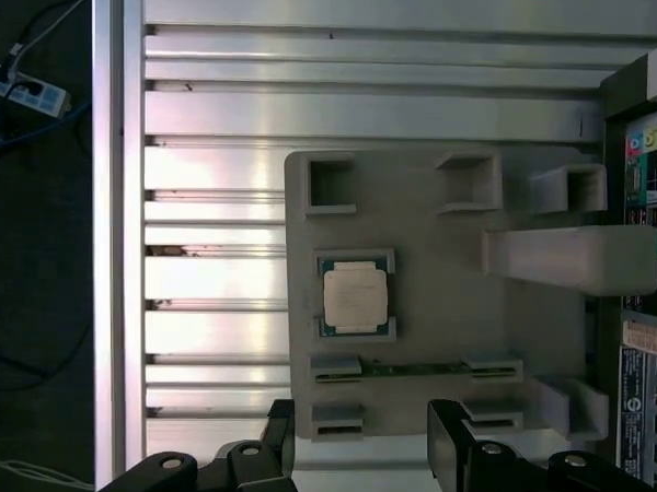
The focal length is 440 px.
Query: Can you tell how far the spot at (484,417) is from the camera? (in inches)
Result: about 11.6 inches
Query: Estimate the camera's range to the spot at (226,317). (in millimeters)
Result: about 316 millimeters
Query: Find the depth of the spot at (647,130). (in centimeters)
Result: about 28.0 centimeters
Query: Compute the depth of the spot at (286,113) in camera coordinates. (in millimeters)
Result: about 314 millimeters
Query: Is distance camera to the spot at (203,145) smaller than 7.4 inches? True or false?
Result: false
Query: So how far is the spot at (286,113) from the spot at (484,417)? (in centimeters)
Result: about 25.5 centimeters
